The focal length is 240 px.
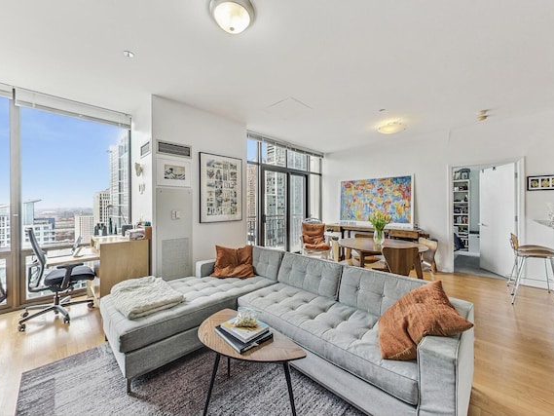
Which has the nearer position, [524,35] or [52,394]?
[52,394]

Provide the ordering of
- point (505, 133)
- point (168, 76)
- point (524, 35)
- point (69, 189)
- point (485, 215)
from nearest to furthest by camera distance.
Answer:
point (524, 35) → point (168, 76) → point (69, 189) → point (505, 133) → point (485, 215)

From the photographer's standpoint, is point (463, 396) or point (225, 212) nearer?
point (463, 396)

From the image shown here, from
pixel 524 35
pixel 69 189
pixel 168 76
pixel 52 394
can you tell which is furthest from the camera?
pixel 69 189

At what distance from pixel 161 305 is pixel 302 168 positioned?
4.63 m

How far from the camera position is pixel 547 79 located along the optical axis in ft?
8.77

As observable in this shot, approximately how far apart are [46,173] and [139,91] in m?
1.69

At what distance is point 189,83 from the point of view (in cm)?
267

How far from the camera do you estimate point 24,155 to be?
293cm

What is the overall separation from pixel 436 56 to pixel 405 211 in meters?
3.37

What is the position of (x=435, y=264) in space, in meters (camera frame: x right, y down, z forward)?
(3.03, 1.08, 4.72)

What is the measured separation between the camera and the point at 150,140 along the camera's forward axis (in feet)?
9.68

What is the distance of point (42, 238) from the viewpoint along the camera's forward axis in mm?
3102

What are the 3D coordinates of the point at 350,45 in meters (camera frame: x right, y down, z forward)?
(0.62, -1.37, 2.06)

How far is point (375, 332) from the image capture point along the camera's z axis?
5.52 feet

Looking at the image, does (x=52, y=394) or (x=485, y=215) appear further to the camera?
(x=485, y=215)

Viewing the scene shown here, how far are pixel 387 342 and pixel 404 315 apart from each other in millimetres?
201

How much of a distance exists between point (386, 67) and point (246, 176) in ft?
8.29

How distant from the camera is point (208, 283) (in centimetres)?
270

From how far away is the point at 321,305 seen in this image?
213 centimetres

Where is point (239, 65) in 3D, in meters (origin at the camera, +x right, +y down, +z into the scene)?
(-0.37, -1.38, 2.34)

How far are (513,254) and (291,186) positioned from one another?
4.10m

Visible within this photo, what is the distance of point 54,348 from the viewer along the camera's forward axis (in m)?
2.13
